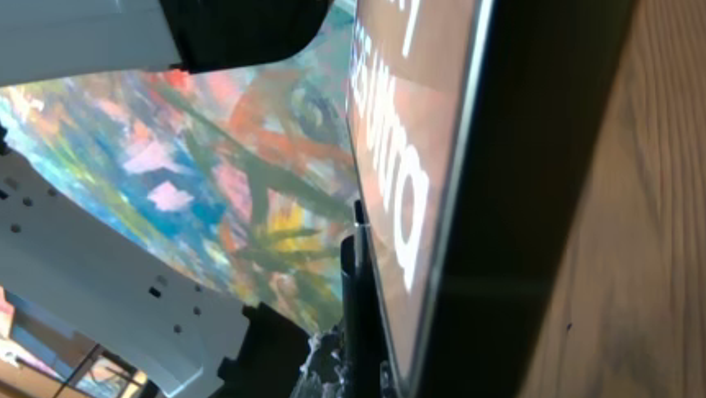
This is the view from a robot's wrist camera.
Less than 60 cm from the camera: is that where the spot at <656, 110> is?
yes
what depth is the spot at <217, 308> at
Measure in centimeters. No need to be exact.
About 35 cm from the camera.
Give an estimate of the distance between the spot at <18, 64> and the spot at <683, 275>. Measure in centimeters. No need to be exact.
35 cm or so.
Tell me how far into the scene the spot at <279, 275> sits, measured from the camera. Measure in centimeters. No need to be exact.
It's 143 cm away.
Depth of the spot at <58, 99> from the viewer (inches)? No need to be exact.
It's about 46 in away.
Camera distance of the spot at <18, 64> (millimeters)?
Roughly 216 mm from the viewpoint.
